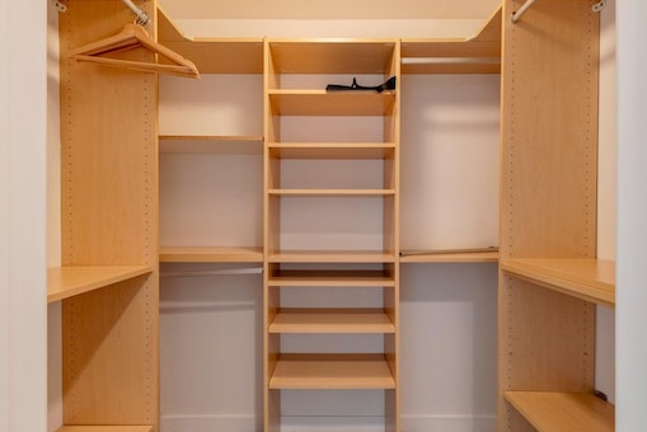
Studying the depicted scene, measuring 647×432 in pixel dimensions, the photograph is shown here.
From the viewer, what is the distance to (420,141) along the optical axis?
234 centimetres

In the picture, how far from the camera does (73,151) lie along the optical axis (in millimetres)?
1619

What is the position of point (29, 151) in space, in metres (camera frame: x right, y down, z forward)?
(-0.49, -0.11, 0.73)

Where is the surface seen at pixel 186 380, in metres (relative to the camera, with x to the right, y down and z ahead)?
(-0.76, 0.92, 2.36)

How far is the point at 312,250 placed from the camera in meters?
2.34

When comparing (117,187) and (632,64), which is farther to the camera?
(117,187)

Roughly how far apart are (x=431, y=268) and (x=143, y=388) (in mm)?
1519

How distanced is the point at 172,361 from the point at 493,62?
2336 mm

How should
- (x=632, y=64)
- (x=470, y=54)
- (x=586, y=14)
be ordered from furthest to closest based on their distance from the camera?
(x=470, y=54), (x=586, y=14), (x=632, y=64)

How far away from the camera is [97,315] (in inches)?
63.8

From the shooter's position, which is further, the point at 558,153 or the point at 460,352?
the point at 460,352

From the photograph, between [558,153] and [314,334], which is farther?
[314,334]

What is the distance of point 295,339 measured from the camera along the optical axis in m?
2.32

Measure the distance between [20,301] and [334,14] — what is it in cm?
205

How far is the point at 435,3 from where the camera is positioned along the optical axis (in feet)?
7.01

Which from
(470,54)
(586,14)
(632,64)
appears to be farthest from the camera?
(470,54)

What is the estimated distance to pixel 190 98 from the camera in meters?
2.38

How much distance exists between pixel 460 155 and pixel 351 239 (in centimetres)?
78

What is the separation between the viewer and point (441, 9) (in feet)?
7.18

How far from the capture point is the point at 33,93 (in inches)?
29.7

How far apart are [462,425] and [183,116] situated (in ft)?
7.62

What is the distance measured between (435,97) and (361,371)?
153 centimetres

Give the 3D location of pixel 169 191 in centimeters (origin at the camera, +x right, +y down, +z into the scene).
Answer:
(-85, -14, 237)
